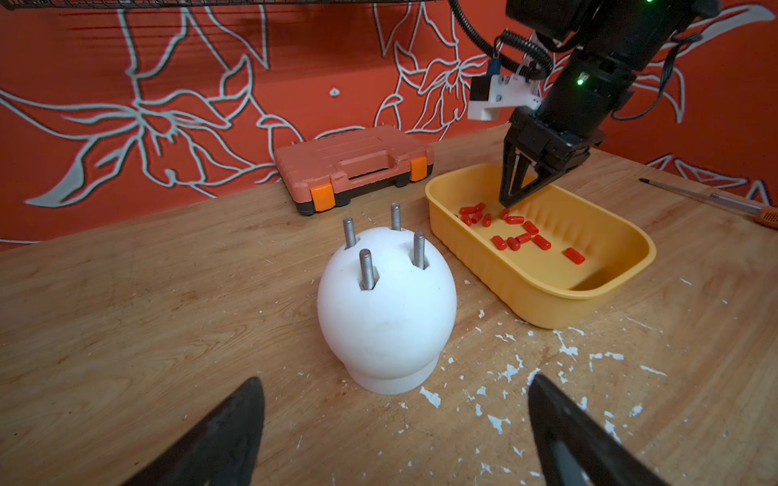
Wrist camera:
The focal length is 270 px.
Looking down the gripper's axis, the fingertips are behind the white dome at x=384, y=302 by eighty-one millimetres.
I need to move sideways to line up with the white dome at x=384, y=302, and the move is six millimetres to the left.
